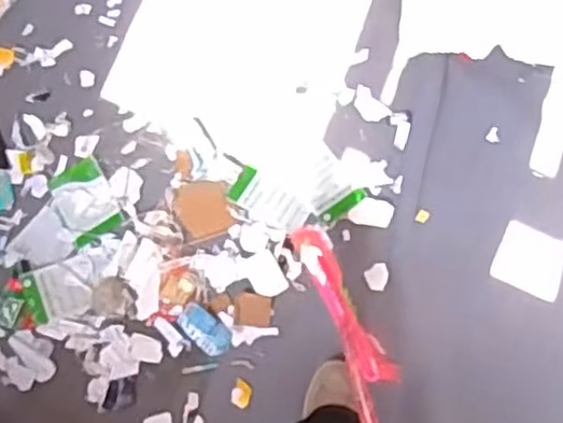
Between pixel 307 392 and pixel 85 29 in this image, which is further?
pixel 85 29

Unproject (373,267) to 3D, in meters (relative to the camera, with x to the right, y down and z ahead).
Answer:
(0.193, 0.118, 1.591)

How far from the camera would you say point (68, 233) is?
5.456ft

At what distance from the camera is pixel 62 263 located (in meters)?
1.63

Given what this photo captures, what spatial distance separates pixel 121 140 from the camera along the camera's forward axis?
1713 mm

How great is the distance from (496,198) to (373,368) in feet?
1.53

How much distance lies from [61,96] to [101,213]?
309 mm

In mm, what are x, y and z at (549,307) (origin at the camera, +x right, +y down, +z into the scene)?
(558, 200, 1550)

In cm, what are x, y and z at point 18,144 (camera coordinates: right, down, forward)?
(-58.1, -15.0, 173.5)

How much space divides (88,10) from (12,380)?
2.780 feet

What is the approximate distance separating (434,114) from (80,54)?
2.721ft

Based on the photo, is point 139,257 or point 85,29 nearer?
point 139,257

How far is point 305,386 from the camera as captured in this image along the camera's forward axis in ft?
5.03

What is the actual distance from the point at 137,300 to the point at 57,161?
1.212ft

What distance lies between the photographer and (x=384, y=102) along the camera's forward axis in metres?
1.70

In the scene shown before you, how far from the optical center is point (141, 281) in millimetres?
1618

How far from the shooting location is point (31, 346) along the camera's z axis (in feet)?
5.26

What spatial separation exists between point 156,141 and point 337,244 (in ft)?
1.51

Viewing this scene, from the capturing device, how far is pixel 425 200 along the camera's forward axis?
64.14 inches

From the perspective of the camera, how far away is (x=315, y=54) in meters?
1.76
